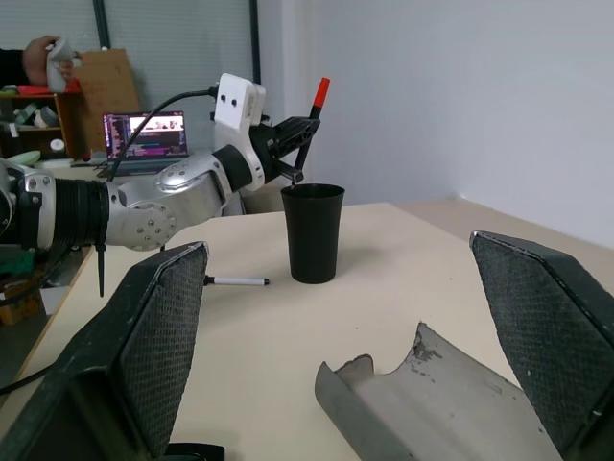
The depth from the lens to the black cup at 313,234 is 45.7 centimetres.
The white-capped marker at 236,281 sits 47.9 centimetres from the camera.
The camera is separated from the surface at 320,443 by 25.7 centimetres.
